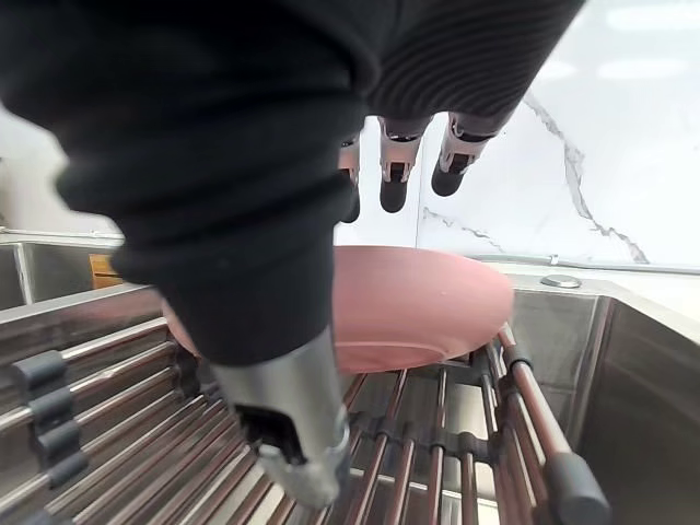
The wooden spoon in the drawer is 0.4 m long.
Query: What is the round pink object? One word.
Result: Plate
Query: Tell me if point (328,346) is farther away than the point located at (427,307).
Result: Nope.
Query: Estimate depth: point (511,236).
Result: 14.8 inches.
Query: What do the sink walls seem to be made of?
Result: They seem to be made of stainless steel.
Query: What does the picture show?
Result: A robot hand with black and silver fingers hovers by a pink dish on a metal roll-up rack over a sink.
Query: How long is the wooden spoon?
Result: The wooden spoon is 0.4 m long.
